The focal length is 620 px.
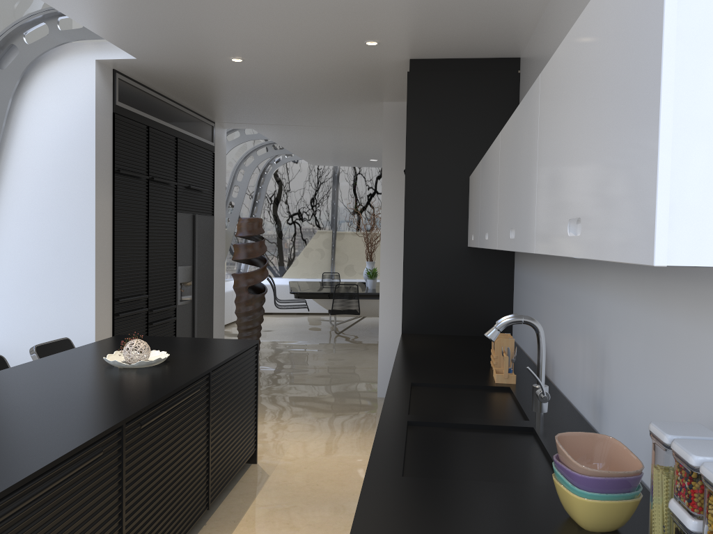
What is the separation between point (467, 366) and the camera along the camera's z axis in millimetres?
3463

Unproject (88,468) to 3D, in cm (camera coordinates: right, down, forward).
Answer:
(-91, 69, 210)

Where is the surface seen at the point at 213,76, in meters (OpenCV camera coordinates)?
(-1.20, -1.60, 5.16)

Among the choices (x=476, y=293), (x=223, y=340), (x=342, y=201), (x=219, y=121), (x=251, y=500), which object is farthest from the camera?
(x=342, y=201)

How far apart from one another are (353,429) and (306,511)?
5.14ft

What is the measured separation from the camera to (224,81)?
5337mm

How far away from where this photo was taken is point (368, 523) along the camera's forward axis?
1.51m

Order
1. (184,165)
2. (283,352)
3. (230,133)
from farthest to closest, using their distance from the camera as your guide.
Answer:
1. (230,133)
2. (283,352)
3. (184,165)

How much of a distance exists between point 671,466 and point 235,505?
9.38 ft

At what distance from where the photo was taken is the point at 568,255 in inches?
53.5

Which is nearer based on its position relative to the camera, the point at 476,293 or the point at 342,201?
the point at 476,293

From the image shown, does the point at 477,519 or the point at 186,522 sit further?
the point at 186,522

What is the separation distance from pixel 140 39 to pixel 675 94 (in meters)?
4.11

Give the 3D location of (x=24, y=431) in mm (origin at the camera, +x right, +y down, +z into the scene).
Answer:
(-1163, 577, 2165)

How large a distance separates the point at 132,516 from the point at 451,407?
1359mm

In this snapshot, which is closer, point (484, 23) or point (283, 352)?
point (484, 23)

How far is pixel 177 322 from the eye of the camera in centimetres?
632

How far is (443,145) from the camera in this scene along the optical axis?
456 centimetres

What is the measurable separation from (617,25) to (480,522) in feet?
3.79

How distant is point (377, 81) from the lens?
206 inches

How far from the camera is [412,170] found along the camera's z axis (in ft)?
15.1

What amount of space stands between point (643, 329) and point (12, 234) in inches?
186

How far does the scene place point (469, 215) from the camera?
175 inches
